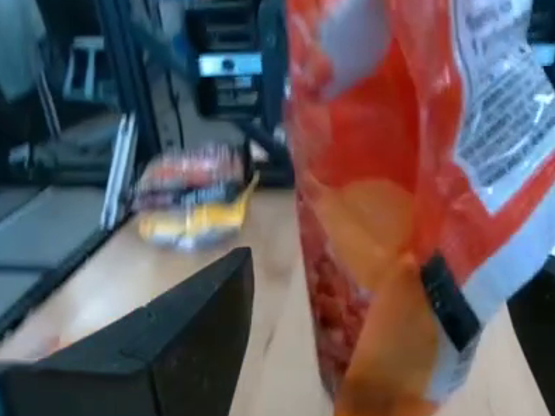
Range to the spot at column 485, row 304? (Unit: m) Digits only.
0.067
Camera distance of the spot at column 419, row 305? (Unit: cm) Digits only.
6.8
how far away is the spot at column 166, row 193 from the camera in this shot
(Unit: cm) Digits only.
50.4
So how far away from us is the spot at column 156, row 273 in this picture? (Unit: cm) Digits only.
48.5
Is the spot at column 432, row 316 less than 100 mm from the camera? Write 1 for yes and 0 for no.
1
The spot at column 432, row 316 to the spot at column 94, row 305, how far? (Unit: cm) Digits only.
43.3
